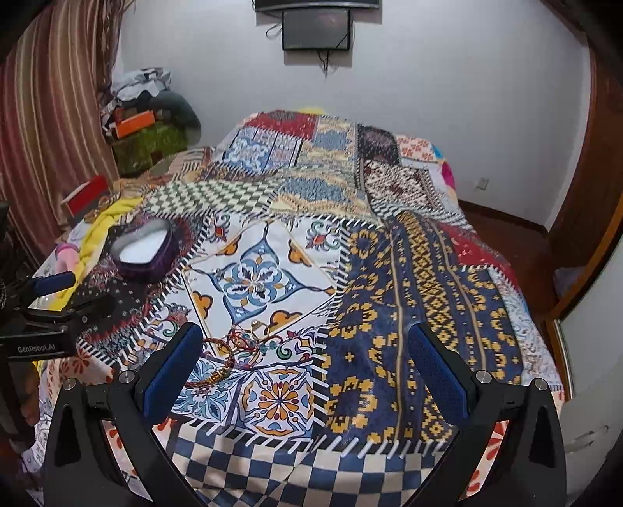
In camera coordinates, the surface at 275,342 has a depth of 0.214m.
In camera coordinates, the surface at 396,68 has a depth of 1.001m.
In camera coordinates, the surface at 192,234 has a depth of 0.332m.
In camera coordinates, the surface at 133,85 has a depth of 1.005m.
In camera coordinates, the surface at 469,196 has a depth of 1.431m.
